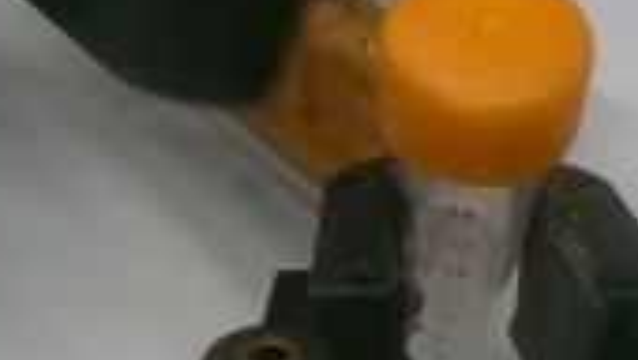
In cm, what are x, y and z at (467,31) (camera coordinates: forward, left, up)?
(6.3, -1.2, 1.2)

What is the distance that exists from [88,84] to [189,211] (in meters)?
0.074

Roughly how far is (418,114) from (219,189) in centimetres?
21.1

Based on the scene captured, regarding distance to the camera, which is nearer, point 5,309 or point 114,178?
point 5,309

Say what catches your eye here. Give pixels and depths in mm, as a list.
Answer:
- orange cap (486, 76): 60 mm

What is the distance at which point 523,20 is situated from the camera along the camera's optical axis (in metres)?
0.063

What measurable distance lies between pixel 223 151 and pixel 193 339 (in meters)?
0.071

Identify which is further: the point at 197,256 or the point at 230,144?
the point at 230,144

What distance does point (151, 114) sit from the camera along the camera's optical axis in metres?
0.294

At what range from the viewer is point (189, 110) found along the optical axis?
293 millimetres

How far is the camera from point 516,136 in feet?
0.203

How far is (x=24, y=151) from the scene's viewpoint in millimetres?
288

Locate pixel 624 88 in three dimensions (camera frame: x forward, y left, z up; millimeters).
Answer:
(284, -109, 33)

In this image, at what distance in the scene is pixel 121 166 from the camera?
279mm

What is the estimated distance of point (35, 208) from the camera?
0.891ft

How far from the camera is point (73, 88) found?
0.305 m

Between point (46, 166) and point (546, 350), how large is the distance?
228 mm

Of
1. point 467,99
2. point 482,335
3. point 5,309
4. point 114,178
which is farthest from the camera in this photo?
point 114,178
